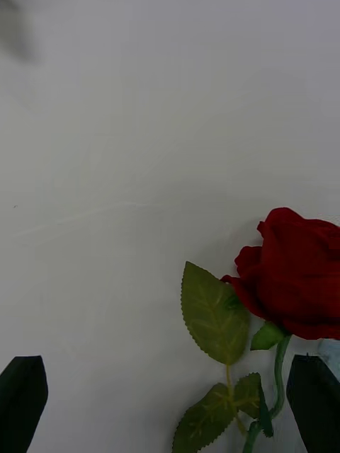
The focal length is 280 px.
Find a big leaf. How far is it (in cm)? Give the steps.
Location: (214, 315)
Endpoints: (184, 271), (241, 354)
Apparent span = √((241 − 184)² + (354 − 271)²) = 101 px
Real span ≈ 7.0 cm
Depth = focal length × real span / apparent span = 280 × 7.0 / 101 = 19.4 cm
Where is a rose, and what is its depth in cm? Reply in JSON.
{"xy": [295, 276], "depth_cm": 13.9}
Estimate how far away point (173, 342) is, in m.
0.19
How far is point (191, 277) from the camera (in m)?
0.19
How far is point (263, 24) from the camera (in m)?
0.22
